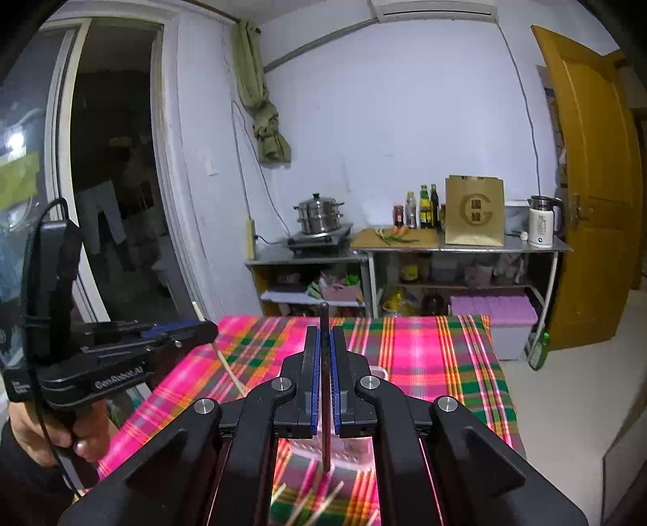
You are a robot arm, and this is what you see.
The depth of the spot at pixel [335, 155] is 150.0 centimeters.
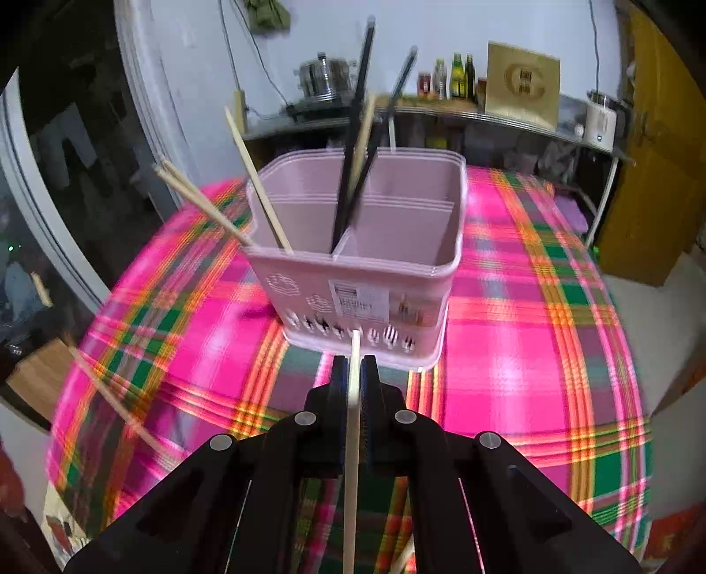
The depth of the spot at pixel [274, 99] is 120.7 centimeters.
